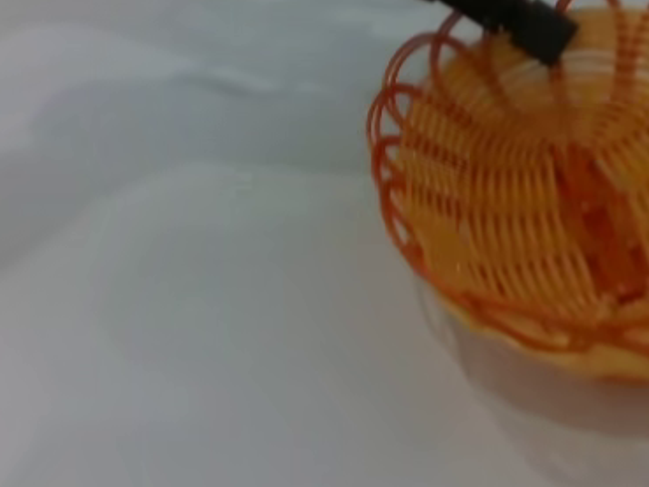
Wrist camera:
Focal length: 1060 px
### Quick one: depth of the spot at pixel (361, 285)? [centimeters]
around 35.3 cm

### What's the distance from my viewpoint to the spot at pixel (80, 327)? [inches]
around 13.9 in

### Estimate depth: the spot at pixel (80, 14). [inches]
around 22.1 in

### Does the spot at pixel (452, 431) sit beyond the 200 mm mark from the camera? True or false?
true

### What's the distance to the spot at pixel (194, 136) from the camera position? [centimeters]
around 44.5 cm

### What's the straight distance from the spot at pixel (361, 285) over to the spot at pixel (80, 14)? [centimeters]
around 28.7 cm

